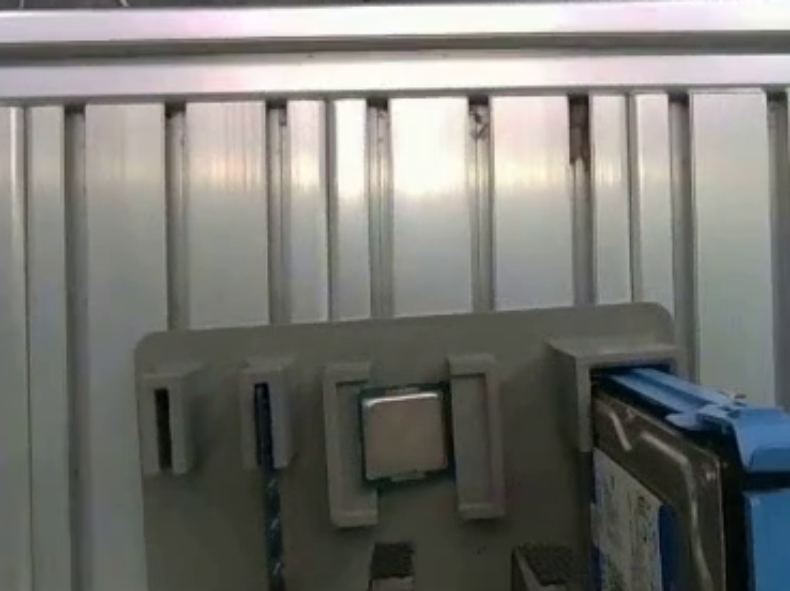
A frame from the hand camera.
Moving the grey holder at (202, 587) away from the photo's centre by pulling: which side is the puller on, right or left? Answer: left
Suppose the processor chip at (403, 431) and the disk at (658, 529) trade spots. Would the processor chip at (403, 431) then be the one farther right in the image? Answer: yes
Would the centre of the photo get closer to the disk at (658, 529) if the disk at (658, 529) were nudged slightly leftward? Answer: yes
